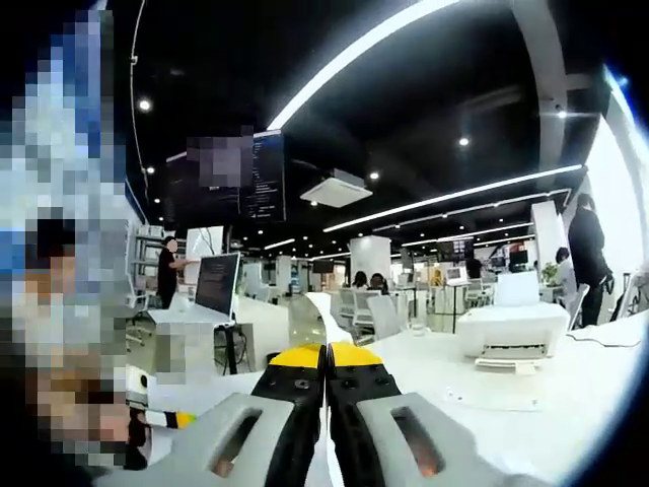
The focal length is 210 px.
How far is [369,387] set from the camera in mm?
64

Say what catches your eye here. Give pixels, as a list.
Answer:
- white printer (512, 330)
- standing person (588, 254)

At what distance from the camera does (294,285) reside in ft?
16.023

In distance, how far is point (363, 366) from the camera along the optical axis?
0.254 feet

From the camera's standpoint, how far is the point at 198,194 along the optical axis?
2.472 ft

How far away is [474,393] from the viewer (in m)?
0.326

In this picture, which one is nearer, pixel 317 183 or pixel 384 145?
pixel 384 145

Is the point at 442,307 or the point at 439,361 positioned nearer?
the point at 439,361

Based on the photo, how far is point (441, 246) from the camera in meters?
2.898

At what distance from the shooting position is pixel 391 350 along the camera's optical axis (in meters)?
0.767

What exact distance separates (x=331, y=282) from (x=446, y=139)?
3866 millimetres

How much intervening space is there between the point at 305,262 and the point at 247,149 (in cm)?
445.1

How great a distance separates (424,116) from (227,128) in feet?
8.238

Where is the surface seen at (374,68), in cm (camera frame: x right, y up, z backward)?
(48.1, 173.0, -149.7)

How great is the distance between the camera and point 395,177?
140.21 inches

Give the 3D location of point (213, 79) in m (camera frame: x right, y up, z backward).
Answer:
(-1.165, 1.738, -1.479)

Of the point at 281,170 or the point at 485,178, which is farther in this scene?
the point at 485,178

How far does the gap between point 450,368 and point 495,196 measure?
523.0 cm
